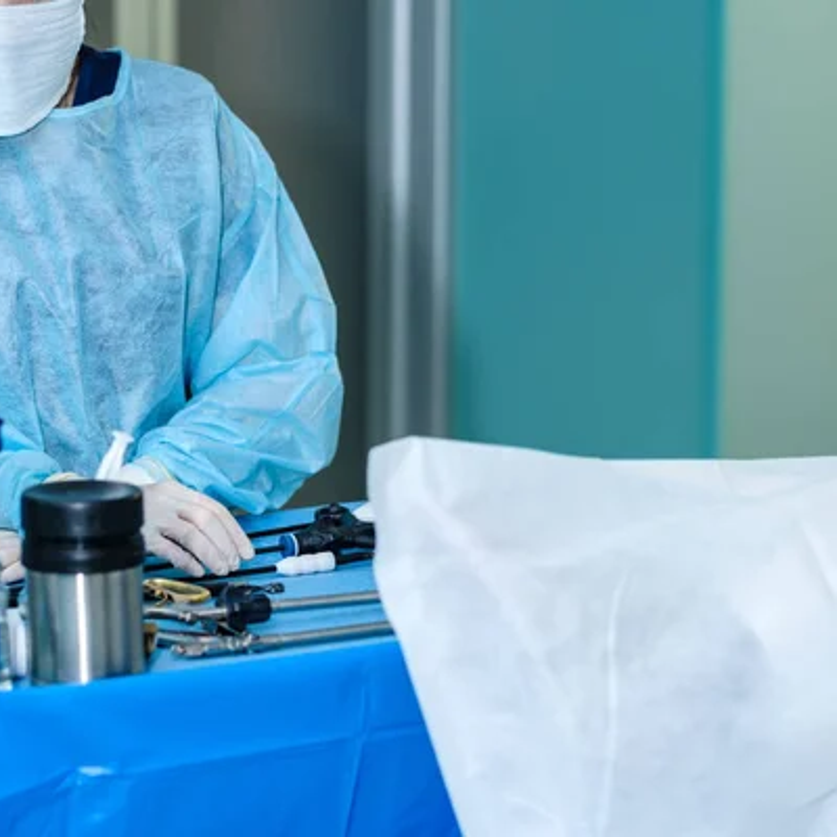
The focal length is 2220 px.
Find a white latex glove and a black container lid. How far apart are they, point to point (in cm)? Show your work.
White latex glove: pixel (193, 530), depth ~ 226.0 cm
Black container lid: pixel (82, 528), depth ~ 178.6 cm
Difference in the image plane ~ 9.0 cm
Depth difference = 226.0 - 178.6 = 47.4 cm
Distance = sqrt(difference in the image plane**2 + depth difference**2) = sqrt(9.0**2 + 47.4**2) = 48.2 cm
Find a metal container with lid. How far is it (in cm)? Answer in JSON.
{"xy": [84, 580], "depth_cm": 179.4}
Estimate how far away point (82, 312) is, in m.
2.604
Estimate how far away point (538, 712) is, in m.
1.742
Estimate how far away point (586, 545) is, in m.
1.770
